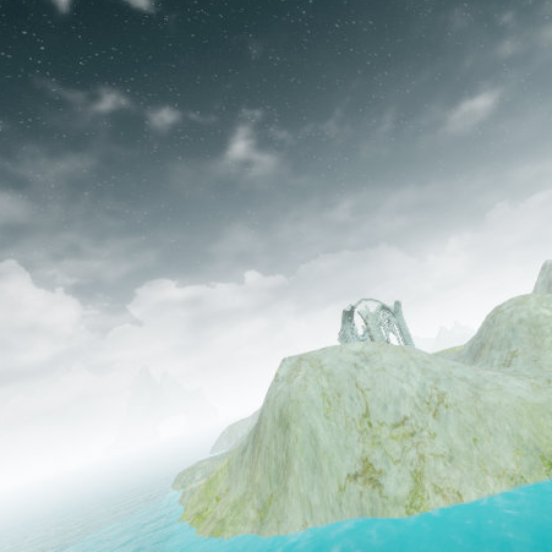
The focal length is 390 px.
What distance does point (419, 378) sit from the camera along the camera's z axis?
22124 mm

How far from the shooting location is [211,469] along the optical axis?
4735cm

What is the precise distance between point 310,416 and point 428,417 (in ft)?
21.4

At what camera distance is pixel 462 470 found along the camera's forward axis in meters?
18.2

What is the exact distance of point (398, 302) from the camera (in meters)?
53.2

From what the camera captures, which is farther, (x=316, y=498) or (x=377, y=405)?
(x=377, y=405)

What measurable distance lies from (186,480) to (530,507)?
4115 cm

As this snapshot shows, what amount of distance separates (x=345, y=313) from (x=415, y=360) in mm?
31902

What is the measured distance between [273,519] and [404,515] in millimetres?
7401

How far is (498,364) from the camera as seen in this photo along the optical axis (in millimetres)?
25267

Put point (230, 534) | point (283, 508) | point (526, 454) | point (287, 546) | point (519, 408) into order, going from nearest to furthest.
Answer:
point (526, 454), point (519, 408), point (287, 546), point (283, 508), point (230, 534)

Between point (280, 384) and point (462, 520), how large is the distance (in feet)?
41.9

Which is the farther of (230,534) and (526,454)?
(230,534)

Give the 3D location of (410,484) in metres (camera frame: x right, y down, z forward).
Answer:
(6.48, 9.91, 18.75)

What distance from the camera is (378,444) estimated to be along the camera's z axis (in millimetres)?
20751

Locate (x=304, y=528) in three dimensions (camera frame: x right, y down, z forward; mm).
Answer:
(1502, 12701, 20252)

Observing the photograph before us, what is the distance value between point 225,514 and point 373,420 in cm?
1164

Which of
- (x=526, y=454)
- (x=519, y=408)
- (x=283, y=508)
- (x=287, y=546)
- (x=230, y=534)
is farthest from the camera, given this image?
(x=230, y=534)

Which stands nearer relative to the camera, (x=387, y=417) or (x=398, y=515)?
(x=398, y=515)

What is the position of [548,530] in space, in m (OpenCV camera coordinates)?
(10.29, 9.56, 14.55)

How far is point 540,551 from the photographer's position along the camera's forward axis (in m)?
14.0

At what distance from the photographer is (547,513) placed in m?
15.2

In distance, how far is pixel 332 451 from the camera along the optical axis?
847 inches
